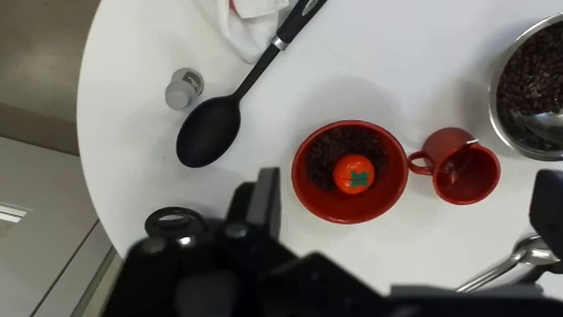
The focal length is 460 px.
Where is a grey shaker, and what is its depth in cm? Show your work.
Position in the image: (184, 88)
Edge pixels: (170, 82), (198, 96)
Apparent size = sqrt((198 - 170)^2 + (96 - 82)^2) = 31 px
Actual size ≈ 4.2 cm
Distance from the camera = focal length * actual size / apparent size = 460 * 4.2 / 31 = 62.3 cm
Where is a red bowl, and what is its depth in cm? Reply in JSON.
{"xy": [349, 209], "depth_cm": 67.8}
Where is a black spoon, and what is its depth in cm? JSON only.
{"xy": [209, 133], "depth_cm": 64.2}
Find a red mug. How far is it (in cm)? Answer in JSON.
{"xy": [449, 145], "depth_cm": 65.0}
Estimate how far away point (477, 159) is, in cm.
65.7
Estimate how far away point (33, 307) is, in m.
0.983
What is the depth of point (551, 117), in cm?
66.3
